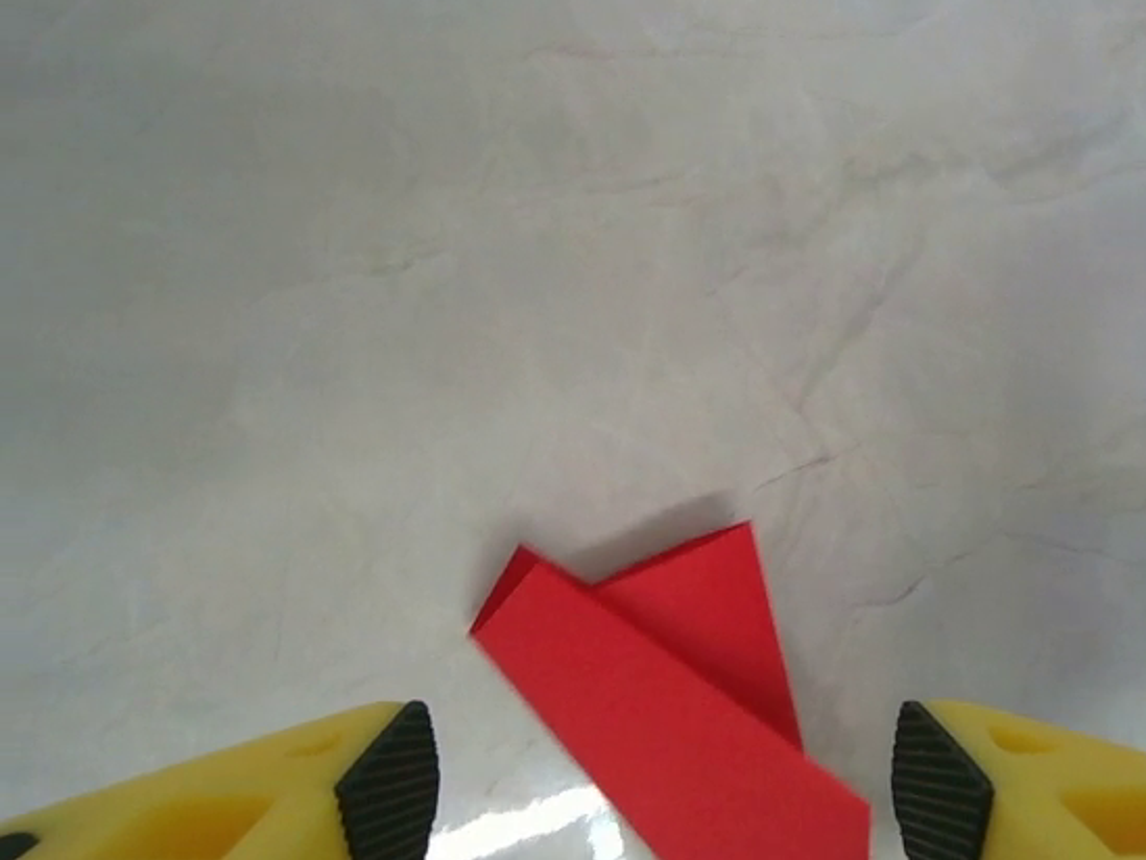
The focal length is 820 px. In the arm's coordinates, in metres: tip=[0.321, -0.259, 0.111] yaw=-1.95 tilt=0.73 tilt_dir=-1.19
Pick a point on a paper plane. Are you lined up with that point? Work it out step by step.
Paper plane: at (689, 746)
Spot straight below the gripper: (415, 611)
Error right in the image ≈ 0.064 m
Error up in the image ≈ -0.039 m
Image right, in the arm's axes = (cos(yaw), sin(yaw)) = (cos(-1.95), sin(-1.95)) = (-0.370, -0.929)
Image up, in the arm's axes = (-sin(yaw), cos(yaw)) = (0.929, -0.370)
Move = error right × image right + error up × image up = 0.064 × (-0.370, -0.929) + (-0.039) × (0.929, -0.370) = (-0.060, -0.045) m
Target = tip + move = (0.321, -0.259) + (-0.060, -0.045) = (0.261, -0.304) m
Distance to move = √((-0.060)² + (-0.045)²) = 0.075 m
Lined up (within 0.02 m)? 0.075 ≥ 0.02, so no
